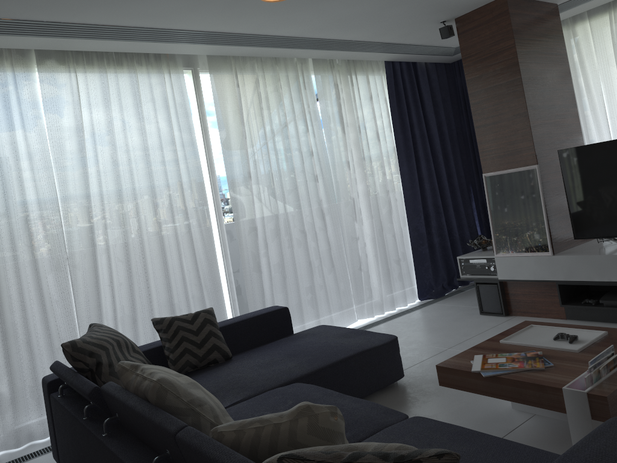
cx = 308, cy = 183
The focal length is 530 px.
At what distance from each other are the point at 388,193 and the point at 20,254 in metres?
3.35

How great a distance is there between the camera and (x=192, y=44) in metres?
4.06

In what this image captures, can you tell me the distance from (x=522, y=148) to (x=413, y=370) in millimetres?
1930

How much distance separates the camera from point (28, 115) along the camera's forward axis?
11.9 feet

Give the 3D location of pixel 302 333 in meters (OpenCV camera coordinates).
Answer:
(-0.04, 1.05, 3.74)

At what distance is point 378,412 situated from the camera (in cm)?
225

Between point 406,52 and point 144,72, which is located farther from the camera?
point 406,52

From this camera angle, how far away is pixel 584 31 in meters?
5.16

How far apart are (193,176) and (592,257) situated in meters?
3.06

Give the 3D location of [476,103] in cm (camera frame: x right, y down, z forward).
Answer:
(141, -68, 448)

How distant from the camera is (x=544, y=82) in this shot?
433 cm

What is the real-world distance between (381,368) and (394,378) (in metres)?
0.14

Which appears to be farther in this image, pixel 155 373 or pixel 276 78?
pixel 276 78

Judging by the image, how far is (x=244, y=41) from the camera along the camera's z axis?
4168mm

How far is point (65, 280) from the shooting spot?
362cm

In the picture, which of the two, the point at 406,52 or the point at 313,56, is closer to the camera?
the point at 313,56

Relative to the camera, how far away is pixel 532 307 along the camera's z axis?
4285 mm

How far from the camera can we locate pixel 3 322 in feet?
11.0

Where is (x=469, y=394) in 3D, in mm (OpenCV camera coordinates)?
(906, 1188, 3003)

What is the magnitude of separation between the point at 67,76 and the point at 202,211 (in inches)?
55.3

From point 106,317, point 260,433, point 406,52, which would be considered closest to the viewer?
point 260,433

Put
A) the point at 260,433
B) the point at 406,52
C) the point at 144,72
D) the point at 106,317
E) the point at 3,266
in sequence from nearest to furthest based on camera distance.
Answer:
the point at 260,433, the point at 3,266, the point at 106,317, the point at 144,72, the point at 406,52

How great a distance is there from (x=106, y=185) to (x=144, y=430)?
238 cm
